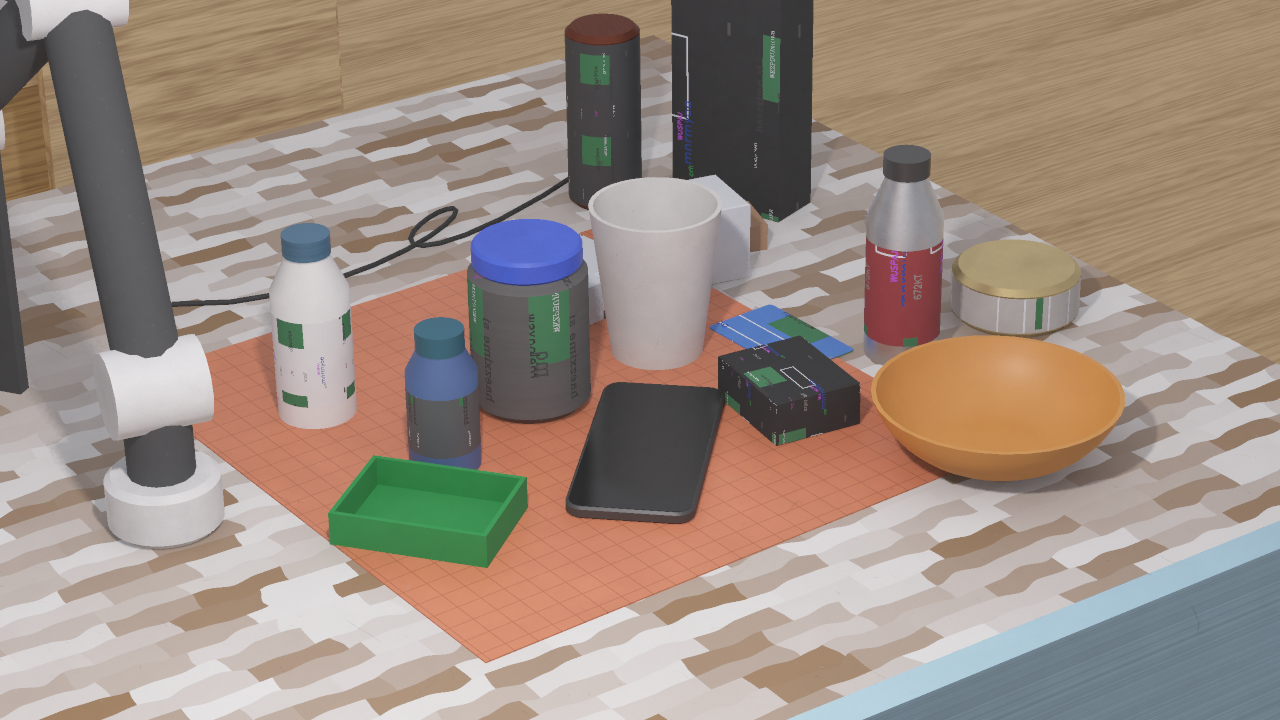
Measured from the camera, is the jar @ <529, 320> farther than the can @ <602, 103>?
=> no
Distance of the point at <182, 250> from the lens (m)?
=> 2.09
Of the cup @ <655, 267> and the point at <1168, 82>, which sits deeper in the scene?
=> point at <1168, 82>
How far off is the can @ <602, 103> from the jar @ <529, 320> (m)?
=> 0.32
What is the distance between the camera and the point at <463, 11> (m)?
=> 4.77
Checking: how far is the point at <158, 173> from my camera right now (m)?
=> 2.21
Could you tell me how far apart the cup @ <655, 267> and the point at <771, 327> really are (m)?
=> 0.13
